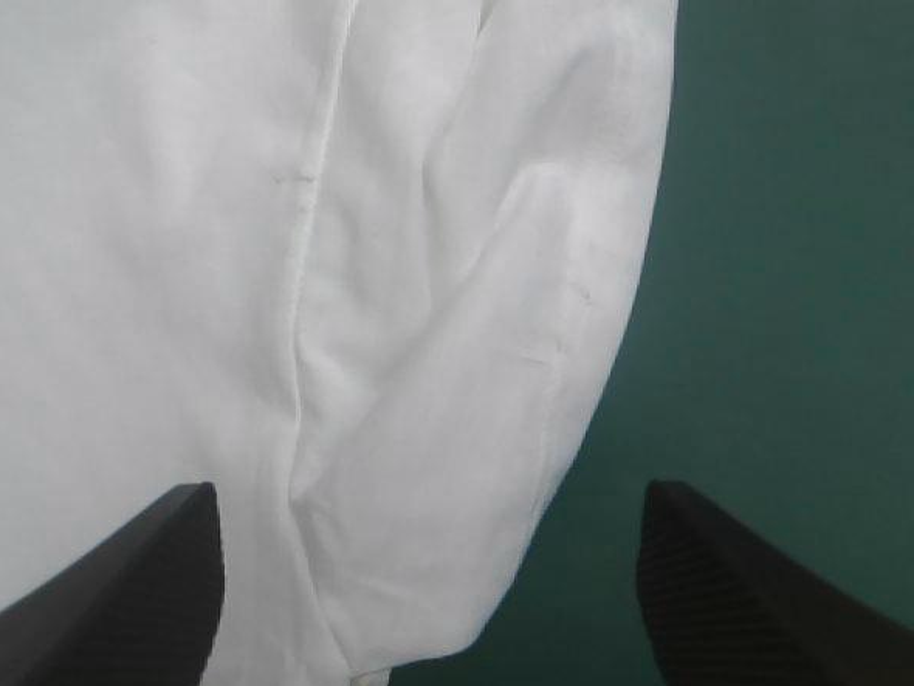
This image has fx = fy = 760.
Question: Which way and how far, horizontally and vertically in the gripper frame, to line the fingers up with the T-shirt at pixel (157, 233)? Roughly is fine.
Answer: left 75 mm; up 24 mm

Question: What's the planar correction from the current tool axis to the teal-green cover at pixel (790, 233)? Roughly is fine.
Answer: right 101 mm; up 25 mm

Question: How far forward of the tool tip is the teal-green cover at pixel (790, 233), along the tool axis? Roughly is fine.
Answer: 106 mm

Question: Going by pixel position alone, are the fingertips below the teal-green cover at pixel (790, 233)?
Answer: yes

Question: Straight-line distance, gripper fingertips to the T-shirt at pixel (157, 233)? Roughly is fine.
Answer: 135 mm

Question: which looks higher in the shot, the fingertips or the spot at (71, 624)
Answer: the fingertips

